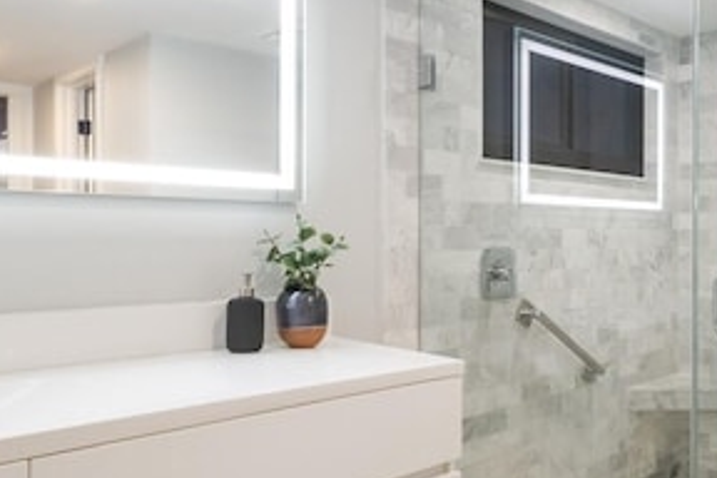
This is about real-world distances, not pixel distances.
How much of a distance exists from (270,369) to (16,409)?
457 mm

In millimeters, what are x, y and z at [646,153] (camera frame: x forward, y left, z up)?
(2142, -918, 274)

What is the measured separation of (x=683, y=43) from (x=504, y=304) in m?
0.97

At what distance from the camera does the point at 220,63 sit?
185 cm

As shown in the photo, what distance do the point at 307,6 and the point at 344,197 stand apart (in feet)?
1.73

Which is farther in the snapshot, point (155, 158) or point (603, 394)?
point (603, 394)

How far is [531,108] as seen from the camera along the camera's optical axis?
227 cm

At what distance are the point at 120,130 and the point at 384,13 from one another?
84cm

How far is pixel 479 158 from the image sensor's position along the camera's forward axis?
2243 mm

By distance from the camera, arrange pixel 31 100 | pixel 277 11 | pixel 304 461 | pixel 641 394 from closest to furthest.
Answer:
pixel 304 461
pixel 31 100
pixel 277 11
pixel 641 394

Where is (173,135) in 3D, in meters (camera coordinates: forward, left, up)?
(1.77, 0.43, 0.25)

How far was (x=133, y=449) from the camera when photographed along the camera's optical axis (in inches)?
45.5

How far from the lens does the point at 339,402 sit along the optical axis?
4.54 ft

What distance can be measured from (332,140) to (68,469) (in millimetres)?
1137

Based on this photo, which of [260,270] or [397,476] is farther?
[260,270]

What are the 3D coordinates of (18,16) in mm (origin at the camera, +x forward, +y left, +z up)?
(1603, 692, 467)

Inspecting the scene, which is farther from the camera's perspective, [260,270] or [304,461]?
[260,270]

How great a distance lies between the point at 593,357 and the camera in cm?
240

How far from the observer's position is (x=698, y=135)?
1.66 m

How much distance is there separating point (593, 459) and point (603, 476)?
8cm

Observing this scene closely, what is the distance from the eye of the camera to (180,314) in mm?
1732

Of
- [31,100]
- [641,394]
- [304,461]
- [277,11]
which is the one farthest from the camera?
[641,394]

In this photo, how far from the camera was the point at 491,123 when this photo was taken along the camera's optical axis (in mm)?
2253
